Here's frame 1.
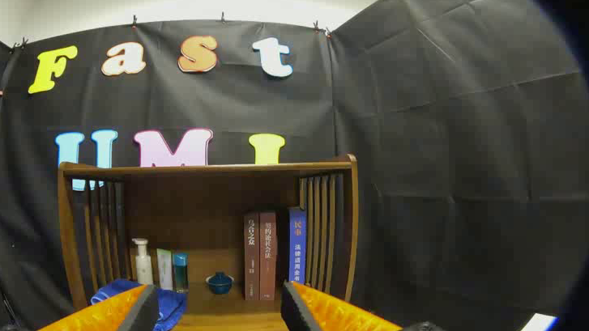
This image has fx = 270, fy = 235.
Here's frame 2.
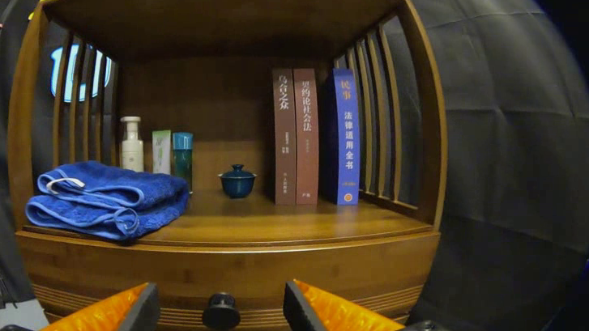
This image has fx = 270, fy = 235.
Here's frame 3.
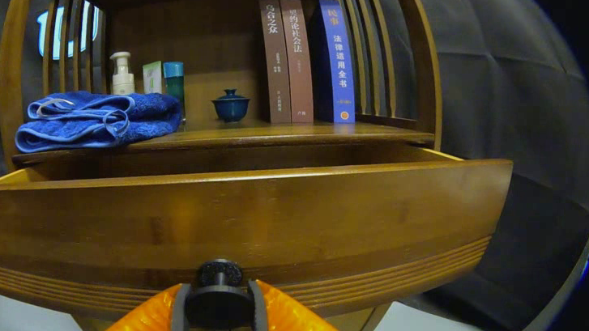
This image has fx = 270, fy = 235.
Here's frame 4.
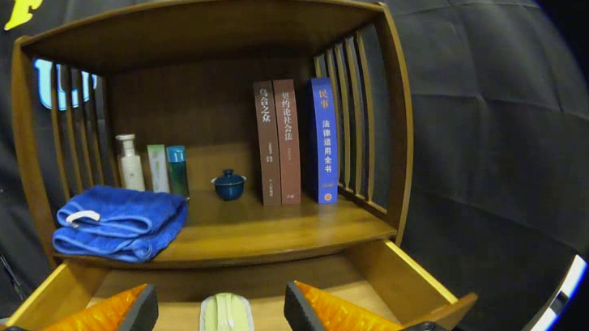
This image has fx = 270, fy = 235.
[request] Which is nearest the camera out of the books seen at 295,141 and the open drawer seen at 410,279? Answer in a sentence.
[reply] It looks like the open drawer is nearer.
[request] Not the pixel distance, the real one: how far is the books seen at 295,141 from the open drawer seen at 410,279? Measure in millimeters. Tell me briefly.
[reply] Around 336mm, point to point.
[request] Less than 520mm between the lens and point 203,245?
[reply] yes
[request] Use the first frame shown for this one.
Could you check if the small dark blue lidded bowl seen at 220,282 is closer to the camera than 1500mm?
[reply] yes
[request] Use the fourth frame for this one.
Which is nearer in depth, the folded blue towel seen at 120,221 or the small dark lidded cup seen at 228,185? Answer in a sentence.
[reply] Pretty sure it's the folded blue towel.
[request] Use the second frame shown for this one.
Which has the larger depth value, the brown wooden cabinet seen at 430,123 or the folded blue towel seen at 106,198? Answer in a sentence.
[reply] The brown wooden cabinet is farther.
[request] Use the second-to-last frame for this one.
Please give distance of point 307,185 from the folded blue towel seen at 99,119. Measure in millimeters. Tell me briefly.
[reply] Around 221mm.
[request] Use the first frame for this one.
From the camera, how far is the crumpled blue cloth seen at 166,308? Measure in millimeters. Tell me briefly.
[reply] About 414mm from the camera.
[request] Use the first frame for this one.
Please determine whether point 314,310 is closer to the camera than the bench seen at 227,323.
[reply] yes
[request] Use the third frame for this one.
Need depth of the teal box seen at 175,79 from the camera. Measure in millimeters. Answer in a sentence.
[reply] Its depth is about 426mm.
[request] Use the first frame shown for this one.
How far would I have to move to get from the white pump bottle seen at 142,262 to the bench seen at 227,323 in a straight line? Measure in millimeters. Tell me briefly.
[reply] Looks like 298mm.
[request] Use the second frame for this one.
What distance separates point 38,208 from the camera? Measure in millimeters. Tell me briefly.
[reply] 204mm from the camera.
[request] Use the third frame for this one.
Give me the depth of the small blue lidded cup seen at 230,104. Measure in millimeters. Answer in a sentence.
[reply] The small blue lidded cup seen at 230,104 sits about 459mm away.
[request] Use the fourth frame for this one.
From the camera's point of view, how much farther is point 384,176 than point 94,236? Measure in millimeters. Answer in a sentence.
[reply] My estimate is 734mm.
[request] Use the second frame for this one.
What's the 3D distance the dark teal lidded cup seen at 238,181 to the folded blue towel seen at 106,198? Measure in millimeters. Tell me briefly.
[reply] Somewhere around 260mm.
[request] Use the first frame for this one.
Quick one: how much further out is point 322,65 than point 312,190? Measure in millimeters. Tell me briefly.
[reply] Approximately 703mm.
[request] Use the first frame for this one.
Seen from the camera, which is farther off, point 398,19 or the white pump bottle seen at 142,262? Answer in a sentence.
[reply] Point 398,19 is the farther one.
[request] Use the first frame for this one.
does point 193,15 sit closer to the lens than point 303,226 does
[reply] no
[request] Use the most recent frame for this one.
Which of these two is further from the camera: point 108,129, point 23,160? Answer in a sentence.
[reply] Point 108,129 is farther.
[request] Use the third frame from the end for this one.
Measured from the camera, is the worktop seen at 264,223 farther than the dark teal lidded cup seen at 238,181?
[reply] no
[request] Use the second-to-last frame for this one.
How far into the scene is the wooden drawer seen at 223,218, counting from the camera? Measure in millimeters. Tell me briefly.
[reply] About 144mm.
